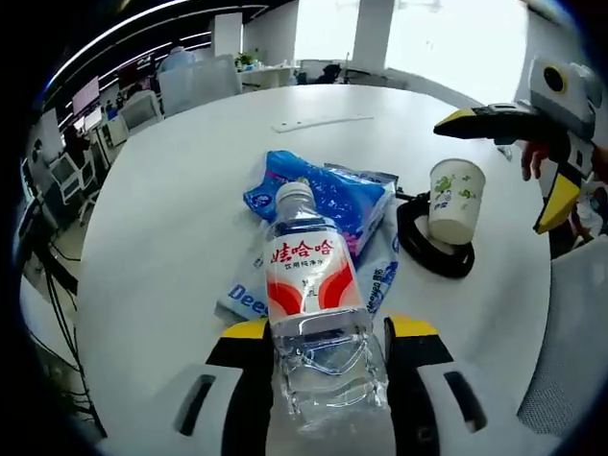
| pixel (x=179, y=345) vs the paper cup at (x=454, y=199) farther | The paper cup at (x=454, y=199). |
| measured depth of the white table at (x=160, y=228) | 21.0 cm. |
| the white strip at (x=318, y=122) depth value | 42.6 cm. |
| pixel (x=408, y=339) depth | 7.0 cm. |
